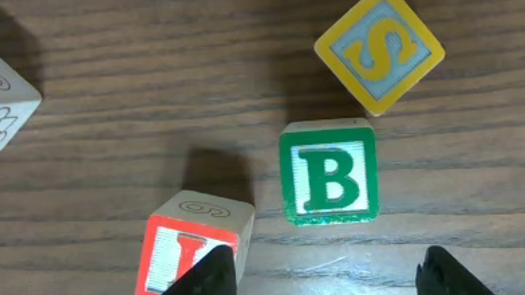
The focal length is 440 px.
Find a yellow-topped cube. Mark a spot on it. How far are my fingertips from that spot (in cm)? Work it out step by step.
Where the fingertips would meet: at (320, 271), depth ≈ 9.5 cm
Yellow-topped cube: at (379, 48), depth ≈ 13.0 cm
Ahead = object depth - fingertip depth = 13.0 - 9.5 = 3.5 cm
Right of the fingertips ≈ 1.7 cm
Down from the fingertips ≈ -5.4 cm
Straight-line distance = sqrt(ahead^2 + right^2 + down^2) = sqrt(3.5^2 + 1.7^2 + (-5.4)^2) = 6.7 cm
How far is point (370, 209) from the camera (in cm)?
13.5
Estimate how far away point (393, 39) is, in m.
0.129
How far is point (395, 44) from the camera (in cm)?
12.9
